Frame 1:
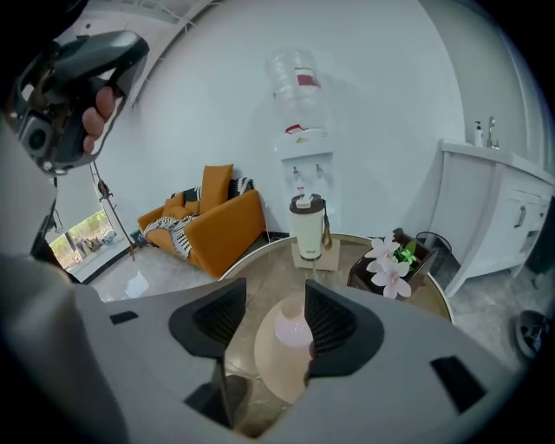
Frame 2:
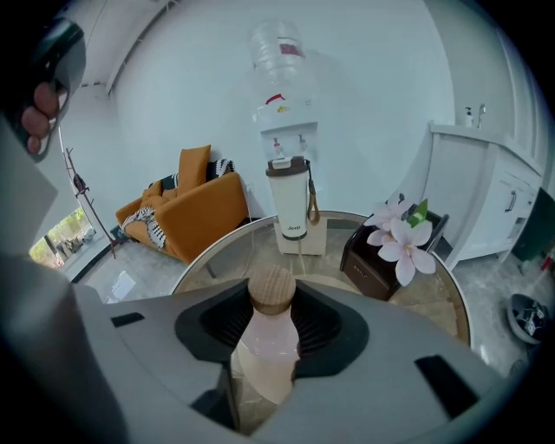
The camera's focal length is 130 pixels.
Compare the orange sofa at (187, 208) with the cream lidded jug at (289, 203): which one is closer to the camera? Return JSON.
{"value": "cream lidded jug"}
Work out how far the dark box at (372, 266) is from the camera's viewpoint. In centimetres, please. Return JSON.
{"value_cm": 15.0}
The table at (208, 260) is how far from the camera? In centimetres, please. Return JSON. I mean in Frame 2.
{"value_cm": 32.8}
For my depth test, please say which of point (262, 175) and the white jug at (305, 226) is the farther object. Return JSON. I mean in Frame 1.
{"value": "point (262, 175)"}
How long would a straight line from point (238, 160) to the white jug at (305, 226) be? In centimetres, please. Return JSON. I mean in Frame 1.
{"value_cm": 100.1}
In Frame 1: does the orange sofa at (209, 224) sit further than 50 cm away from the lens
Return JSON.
{"value": true}
